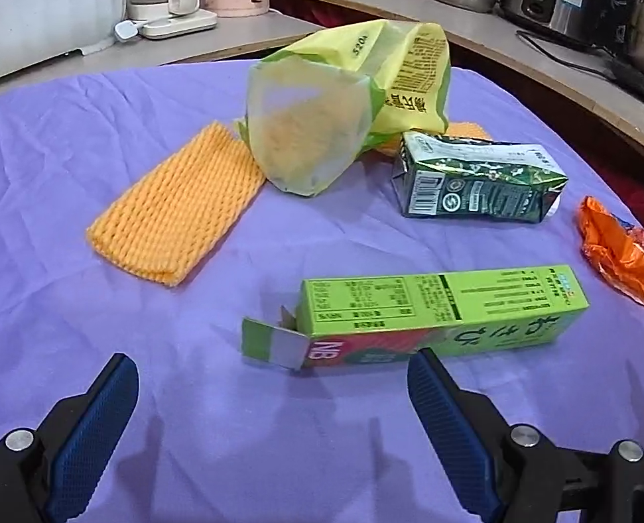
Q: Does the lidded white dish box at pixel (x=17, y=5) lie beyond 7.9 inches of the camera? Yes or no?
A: yes
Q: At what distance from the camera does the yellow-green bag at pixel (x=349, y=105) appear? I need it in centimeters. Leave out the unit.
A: 19.8
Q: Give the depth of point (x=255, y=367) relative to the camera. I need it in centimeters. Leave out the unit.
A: 17.5
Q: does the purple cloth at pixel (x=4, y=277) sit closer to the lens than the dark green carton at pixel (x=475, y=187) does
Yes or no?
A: yes
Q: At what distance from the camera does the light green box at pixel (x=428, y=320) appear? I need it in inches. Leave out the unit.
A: 6.3
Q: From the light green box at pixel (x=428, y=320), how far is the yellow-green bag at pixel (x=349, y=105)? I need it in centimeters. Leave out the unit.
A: 11.4
